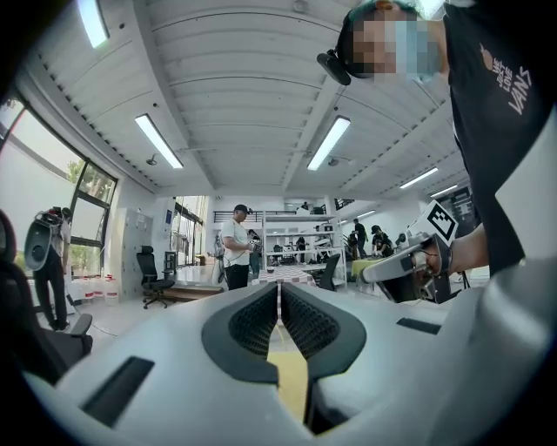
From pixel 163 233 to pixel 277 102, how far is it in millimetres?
4920

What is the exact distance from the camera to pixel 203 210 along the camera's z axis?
5.27 m

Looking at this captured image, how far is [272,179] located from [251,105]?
2261 mm

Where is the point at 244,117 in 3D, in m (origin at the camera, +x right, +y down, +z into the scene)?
(-0.557, -1.592, 1.685)

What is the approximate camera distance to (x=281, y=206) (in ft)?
18.98

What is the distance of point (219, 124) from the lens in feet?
5.66

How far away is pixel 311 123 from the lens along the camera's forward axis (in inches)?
69.14

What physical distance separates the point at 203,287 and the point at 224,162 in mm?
3104

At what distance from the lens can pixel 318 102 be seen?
1434 millimetres

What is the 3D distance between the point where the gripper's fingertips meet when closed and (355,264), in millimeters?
3969

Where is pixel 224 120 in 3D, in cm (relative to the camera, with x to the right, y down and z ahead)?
(-86.7, -156.4, 168.1)

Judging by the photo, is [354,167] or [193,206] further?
[193,206]

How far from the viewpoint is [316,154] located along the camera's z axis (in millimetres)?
2158

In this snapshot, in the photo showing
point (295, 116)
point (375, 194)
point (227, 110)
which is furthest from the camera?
point (375, 194)

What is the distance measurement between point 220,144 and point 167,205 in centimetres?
342.5

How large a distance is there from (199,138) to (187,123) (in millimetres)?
393

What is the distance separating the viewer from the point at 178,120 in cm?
135.0

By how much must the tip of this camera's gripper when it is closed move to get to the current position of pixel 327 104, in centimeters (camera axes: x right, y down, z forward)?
(61.4, -156.8, 122.9)

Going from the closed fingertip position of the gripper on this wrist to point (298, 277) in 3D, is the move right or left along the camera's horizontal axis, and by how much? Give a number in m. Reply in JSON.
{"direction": "right", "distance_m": 0.195}

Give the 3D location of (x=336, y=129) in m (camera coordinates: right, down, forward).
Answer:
(0.797, -1.292, 1.566)

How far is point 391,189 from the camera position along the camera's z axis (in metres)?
4.41

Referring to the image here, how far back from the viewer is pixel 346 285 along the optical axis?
3.19 m

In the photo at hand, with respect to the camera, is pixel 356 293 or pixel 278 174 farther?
pixel 278 174

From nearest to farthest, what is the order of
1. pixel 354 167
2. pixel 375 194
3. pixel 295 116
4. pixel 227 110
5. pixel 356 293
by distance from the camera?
pixel 227 110 → pixel 295 116 → pixel 356 293 → pixel 354 167 → pixel 375 194

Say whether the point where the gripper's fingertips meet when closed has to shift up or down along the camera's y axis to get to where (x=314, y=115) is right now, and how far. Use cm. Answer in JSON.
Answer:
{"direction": "up", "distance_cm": 160.5}

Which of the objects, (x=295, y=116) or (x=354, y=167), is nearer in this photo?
(x=295, y=116)

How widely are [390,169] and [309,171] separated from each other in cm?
251.1
